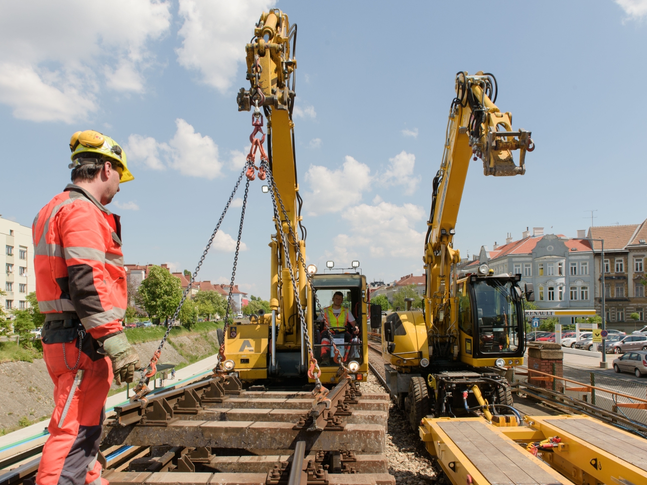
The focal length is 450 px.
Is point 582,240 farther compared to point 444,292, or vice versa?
point 582,240

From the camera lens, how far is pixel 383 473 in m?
3.62

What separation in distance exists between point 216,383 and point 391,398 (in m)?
8.33

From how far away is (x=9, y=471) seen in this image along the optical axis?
320 cm

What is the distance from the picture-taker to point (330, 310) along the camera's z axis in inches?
338

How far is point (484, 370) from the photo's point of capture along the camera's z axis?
10.2 m

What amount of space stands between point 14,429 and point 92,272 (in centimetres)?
2027

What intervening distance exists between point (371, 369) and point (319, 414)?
16.0 meters

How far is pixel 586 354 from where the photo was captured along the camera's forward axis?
3222cm

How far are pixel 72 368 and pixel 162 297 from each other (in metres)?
47.8

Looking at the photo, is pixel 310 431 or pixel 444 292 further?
pixel 444 292

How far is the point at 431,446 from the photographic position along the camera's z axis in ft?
21.5

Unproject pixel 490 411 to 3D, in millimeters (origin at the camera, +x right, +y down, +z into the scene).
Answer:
(3243, 3295, 8871)

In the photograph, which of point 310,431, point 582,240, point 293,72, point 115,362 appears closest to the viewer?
point 115,362

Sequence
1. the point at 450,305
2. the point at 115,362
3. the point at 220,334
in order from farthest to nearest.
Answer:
the point at 450,305 → the point at 220,334 → the point at 115,362

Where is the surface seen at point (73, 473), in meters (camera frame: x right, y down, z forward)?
(-1.34, 1.24, 2.35)

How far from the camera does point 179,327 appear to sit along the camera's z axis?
150 feet

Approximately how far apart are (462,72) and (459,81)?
18 cm

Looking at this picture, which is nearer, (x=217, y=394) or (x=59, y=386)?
(x=59, y=386)

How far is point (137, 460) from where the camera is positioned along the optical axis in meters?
5.23

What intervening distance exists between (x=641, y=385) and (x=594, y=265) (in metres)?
50.5

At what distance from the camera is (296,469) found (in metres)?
3.11

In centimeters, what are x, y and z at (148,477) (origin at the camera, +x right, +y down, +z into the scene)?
(-135, 181, 341)
